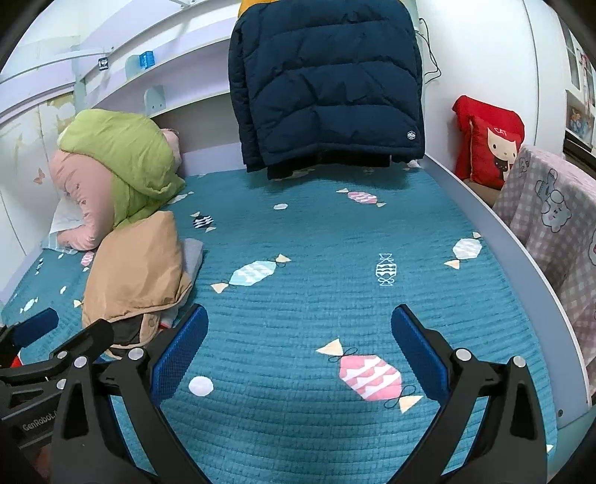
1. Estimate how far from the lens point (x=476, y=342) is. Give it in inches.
~10.4 inches
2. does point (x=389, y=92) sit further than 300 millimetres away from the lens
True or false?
true
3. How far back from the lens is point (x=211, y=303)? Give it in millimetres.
~418 millimetres
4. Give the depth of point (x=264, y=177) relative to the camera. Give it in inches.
~35.7 inches
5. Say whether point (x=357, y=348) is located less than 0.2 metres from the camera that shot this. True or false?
false
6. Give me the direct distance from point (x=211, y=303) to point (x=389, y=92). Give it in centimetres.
~65.8 centimetres
